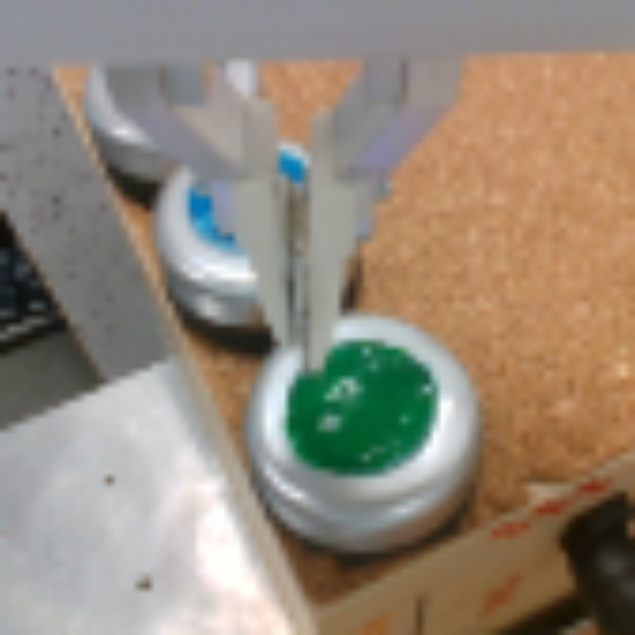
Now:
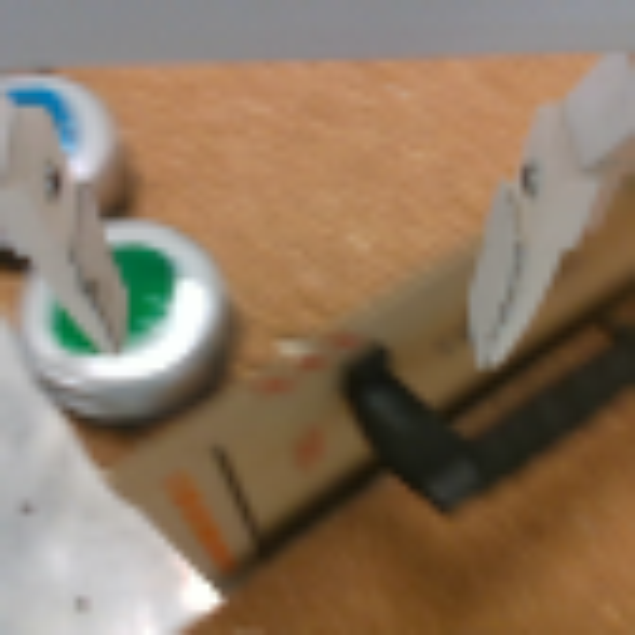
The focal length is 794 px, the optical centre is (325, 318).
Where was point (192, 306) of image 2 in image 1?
[450, 428]
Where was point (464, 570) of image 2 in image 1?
out of view
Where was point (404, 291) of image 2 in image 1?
out of view
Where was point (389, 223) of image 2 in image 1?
out of view
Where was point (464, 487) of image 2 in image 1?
out of view
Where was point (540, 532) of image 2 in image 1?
out of view
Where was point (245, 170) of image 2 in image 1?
[492, 271]
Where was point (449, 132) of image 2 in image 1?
out of view
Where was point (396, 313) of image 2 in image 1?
out of view
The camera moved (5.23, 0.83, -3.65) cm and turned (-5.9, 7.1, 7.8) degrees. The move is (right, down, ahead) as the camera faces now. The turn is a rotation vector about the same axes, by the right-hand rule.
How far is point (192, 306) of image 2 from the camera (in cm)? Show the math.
In image 1: (450, 428)
Lens distortion: small
Corrected for the turn = (450, 428) rotated by (5.9, -7.1, -7.8) degrees = (358, 334)
Parallax in x = 358 - 192 = 166 px
Pixels from centre = 358 - 325 = 33 px
Depth = (focal length * move right - pixels from centre * move ahead) / parallax = (794 * 5.23 - 33 * (-3.65)) / 166 = (4152.62 - (-120.45)) / 166 = 4273.07 / 166 = 25.7 cm
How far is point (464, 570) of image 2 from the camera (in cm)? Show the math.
In image 1: out of view, so can't triangulate
Depth by eye: about 46.5 cm
